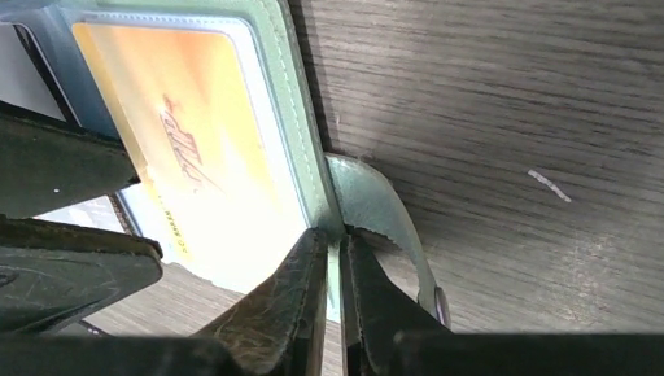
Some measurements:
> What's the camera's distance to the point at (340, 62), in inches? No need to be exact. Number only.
5
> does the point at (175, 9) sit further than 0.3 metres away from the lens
no
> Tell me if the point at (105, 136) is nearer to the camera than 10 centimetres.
no
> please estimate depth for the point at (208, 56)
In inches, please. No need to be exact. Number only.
5
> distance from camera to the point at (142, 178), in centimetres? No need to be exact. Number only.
17
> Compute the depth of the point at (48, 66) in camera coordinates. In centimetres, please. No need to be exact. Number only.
16
